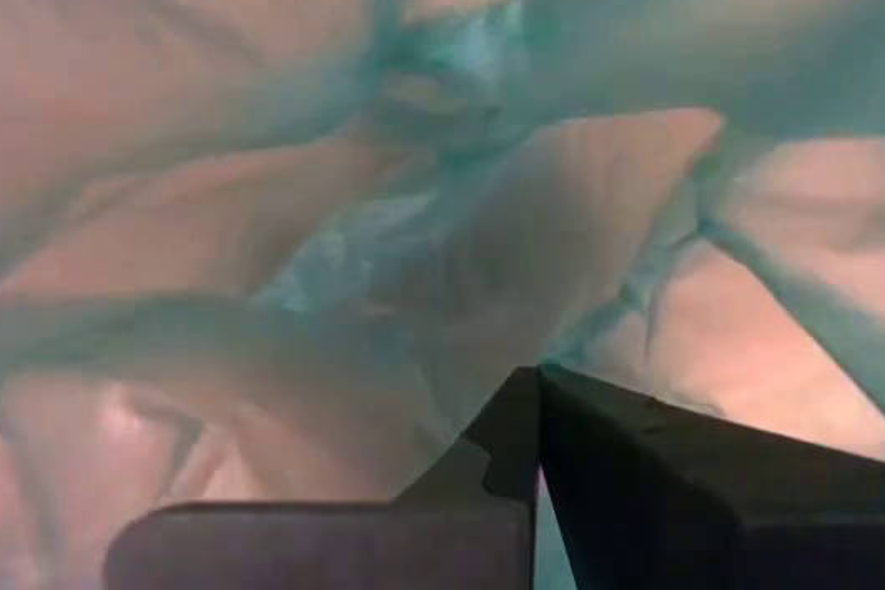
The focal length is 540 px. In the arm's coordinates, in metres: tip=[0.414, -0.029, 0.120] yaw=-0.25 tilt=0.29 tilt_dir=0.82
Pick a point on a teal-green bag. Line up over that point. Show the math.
Teal-green bag: pixel (449, 241)
Spot straight below the gripper: (472, 313)
Offset right in the image ~ -0.009 m
Offset up in the image ~ 0.028 m
Image right, in the arm's axes = (cos(yaw), sin(yaw)) = (cos(-0.25), sin(-0.25)) = (0.969, -0.247)
Image up, in the arm's axes = (-sin(yaw), cos(yaw)) = (0.247, 0.969)
Move = offset right * image right + offset up * image up = -0.009 * (0.969, -0.247) + 0.028 * (0.247, 0.969) = (-0.002, 0.029) m
Target = tip + move = (0.414, -0.029) + (-0.002, 0.029) = (0.412, 0.000) m
Length of the move = sqrt((-0.002)**2 + 0.029**2) = 0.029 m
Lined up already (within 0.02 m)? 0.029 >= 0.02, so no
